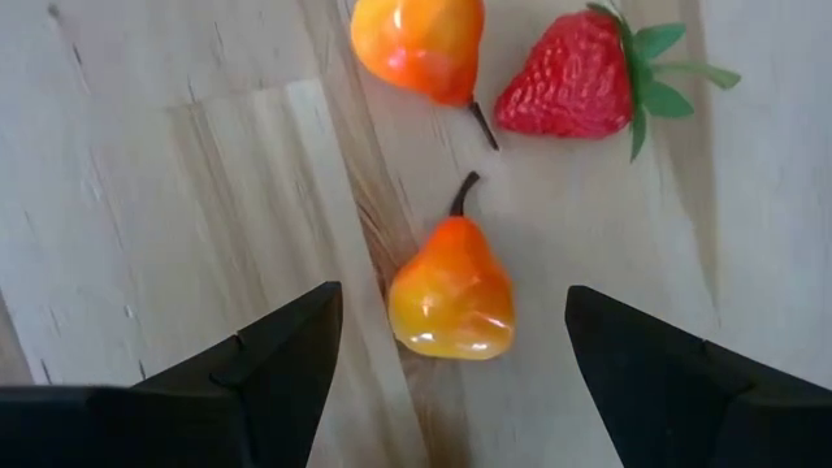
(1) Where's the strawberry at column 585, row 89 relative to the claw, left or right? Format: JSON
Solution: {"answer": "right"}
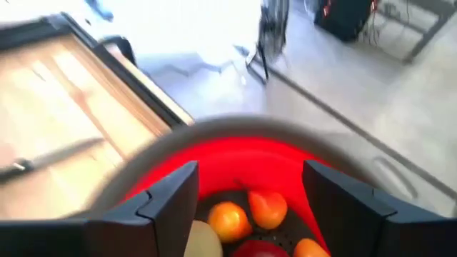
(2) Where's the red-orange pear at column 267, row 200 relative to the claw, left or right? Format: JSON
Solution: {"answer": "right"}
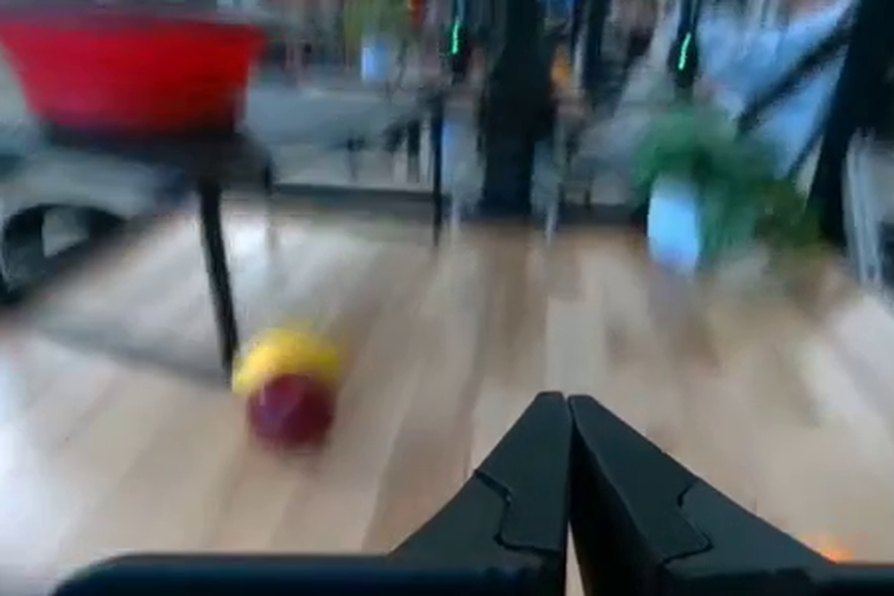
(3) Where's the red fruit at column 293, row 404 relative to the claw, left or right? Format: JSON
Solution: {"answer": "left"}
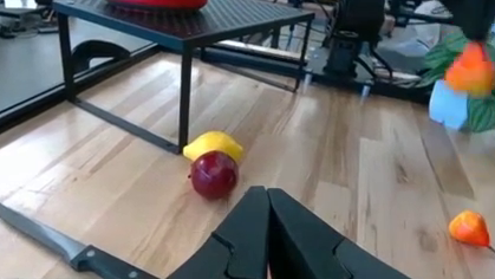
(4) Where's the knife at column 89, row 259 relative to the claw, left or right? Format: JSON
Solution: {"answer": "left"}
